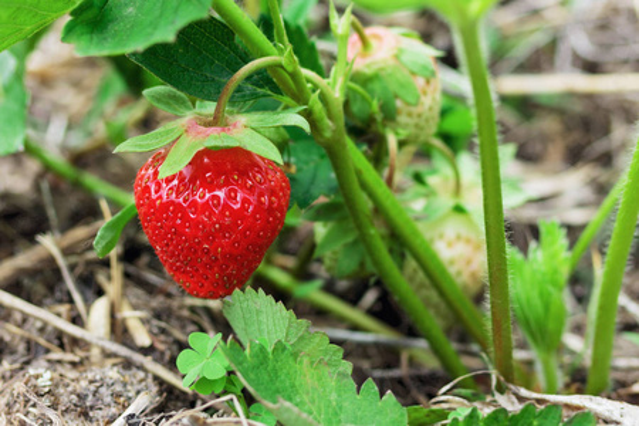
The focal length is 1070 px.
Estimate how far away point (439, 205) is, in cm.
29.0
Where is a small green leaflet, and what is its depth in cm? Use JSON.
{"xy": [205, 63], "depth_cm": 22.3}
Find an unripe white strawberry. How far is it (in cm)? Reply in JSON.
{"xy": [396, 83], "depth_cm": 26.5}
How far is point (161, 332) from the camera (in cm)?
27.3
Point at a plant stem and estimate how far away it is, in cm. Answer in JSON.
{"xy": [490, 198], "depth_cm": 22.2}
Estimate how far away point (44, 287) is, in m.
0.298
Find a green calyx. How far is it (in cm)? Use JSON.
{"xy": [206, 134], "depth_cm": 21.6}
